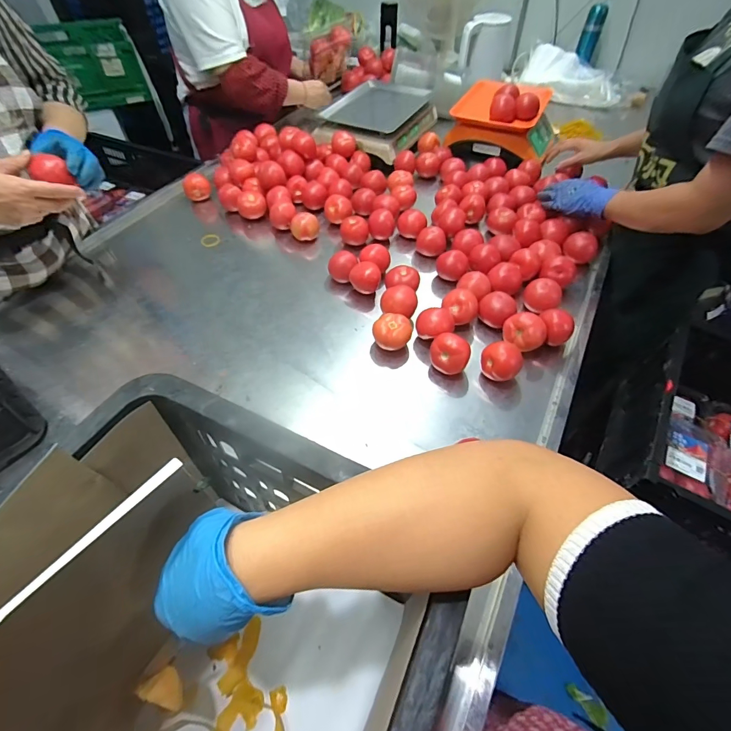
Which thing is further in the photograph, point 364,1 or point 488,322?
point 364,1

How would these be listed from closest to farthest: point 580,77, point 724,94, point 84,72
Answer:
point 724,94
point 580,77
point 84,72

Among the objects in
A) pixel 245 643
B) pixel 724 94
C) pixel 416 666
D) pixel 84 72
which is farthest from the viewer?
pixel 84 72

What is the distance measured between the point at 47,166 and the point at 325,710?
2.779 ft

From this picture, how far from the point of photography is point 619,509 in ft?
0.669

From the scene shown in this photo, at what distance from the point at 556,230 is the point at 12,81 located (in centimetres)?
104.0

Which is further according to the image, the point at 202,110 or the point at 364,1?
the point at 364,1

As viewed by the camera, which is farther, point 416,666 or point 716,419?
point 716,419

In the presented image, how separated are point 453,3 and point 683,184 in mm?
1208

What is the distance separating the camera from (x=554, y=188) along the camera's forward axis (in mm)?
865

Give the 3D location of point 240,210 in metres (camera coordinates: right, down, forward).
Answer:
(-0.306, -0.380, 0.939)

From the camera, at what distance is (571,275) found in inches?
29.58

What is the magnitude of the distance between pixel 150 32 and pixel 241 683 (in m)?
2.703

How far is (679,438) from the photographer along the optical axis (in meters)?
0.670

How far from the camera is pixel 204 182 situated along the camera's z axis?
988 mm

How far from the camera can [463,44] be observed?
4.114 feet

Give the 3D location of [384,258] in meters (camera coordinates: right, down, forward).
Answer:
(0.040, -0.226, 0.810)

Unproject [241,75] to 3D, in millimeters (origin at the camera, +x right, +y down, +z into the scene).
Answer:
(-334, -783, 1034)

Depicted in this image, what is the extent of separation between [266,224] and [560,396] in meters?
0.780

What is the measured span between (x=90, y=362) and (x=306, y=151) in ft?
2.402

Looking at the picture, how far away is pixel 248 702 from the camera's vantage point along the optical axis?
1.324 ft

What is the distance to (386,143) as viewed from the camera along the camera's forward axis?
104.2 centimetres

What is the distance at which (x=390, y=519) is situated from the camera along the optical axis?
0.233 meters
